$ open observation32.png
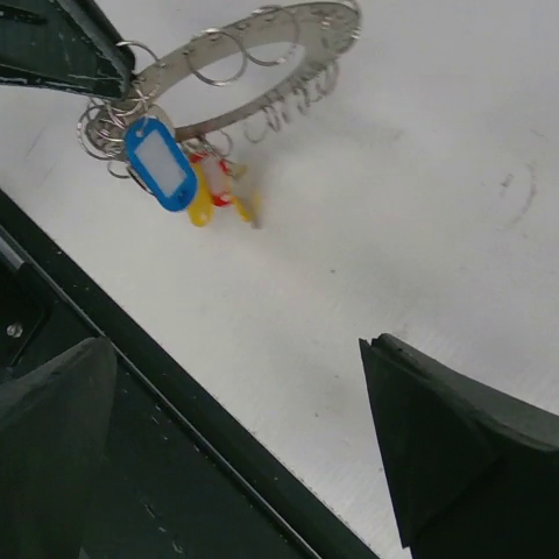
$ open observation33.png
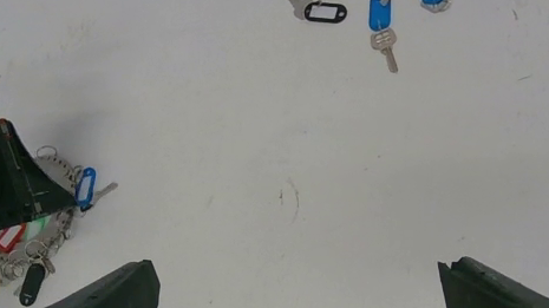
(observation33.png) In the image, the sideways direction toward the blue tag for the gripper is right.
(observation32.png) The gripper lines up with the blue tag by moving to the left.
